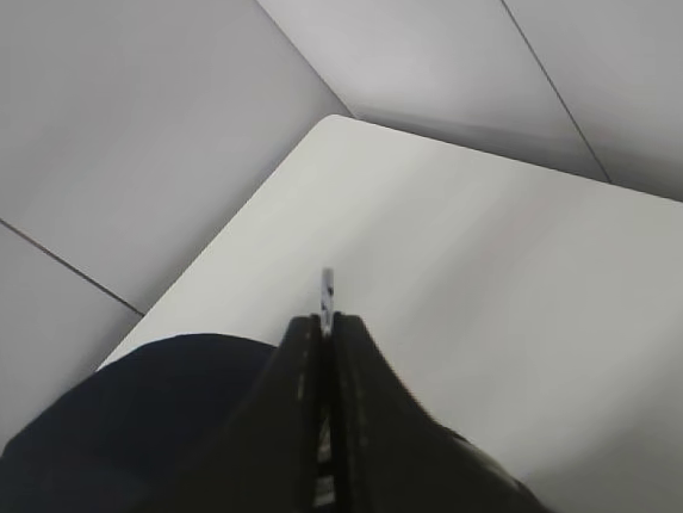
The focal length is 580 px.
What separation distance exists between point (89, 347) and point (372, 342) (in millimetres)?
724

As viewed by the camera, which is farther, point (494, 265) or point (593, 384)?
point (494, 265)

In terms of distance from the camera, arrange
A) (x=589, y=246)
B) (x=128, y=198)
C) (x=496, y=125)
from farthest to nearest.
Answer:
(x=128, y=198) → (x=496, y=125) → (x=589, y=246)

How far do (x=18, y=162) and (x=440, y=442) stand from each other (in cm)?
67.7

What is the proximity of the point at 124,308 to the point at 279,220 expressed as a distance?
0.24 meters

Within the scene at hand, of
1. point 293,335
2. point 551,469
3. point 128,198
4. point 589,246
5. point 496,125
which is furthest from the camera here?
point 128,198

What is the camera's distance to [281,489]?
0.07 metres

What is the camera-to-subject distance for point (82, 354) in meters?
0.74

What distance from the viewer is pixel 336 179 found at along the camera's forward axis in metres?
0.64

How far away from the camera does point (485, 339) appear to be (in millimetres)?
366

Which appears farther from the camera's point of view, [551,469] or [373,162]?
[373,162]

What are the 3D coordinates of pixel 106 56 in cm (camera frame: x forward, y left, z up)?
(63.6, 25.9, 22.0)

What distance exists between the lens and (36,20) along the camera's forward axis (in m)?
0.59

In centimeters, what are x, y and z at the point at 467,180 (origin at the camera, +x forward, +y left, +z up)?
(47.8, -10.3, 6.2)

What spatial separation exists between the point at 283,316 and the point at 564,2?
0.34 m

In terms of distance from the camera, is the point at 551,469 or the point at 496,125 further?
the point at 496,125

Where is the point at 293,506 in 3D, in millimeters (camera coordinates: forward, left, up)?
(61, 5, -26)

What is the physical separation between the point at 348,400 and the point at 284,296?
47.9 cm

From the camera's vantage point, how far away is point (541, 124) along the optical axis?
1.494 ft

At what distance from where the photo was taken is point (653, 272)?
31.8 centimetres

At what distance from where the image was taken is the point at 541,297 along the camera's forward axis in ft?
1.17

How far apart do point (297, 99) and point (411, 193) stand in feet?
1.00

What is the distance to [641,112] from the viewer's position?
35.9 centimetres
